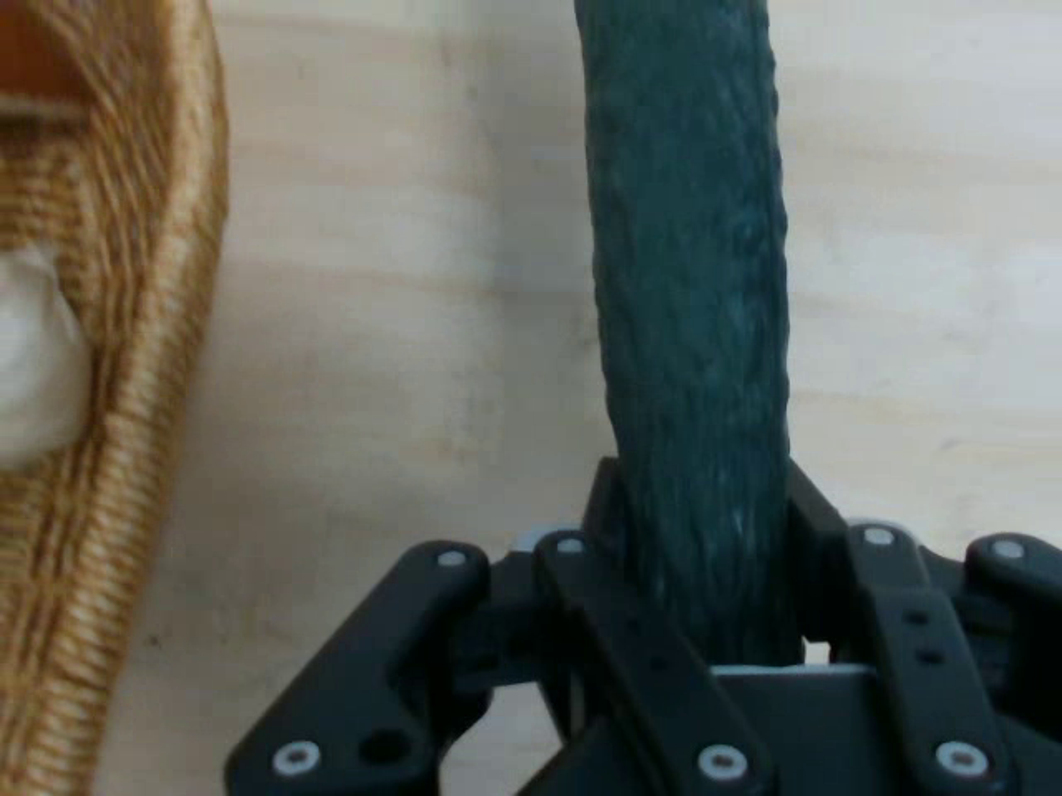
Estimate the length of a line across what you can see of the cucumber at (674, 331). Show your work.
True size ~ 3.2 cm
Edge pixels: (599, 337), (788, 324)
Apparent size = sqrt((788 - 599)**2 + (337 - 324)**2) = 189 px
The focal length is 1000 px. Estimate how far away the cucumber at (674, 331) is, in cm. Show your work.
Depth = focal length * true size / apparent size = 1000 * 3.2 / 189 = 16.9 cm
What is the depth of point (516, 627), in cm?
14.3
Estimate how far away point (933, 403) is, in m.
0.27
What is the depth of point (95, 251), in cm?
25.8
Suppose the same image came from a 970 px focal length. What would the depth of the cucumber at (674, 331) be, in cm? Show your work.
Depth = focal length * true size / apparent size = 970 * 3.2 / 189 = 16.4 cm
